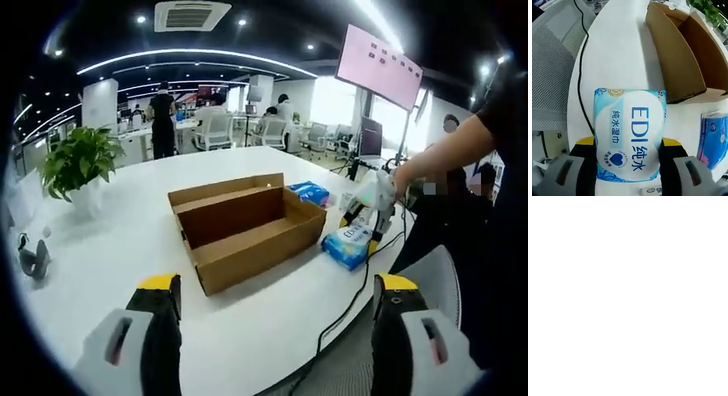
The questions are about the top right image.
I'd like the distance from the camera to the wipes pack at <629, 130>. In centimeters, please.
8
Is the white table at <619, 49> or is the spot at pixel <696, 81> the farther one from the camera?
white table at <619, 49>
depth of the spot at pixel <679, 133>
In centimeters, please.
14
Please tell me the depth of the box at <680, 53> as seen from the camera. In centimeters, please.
9
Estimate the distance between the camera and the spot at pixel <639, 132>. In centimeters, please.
8
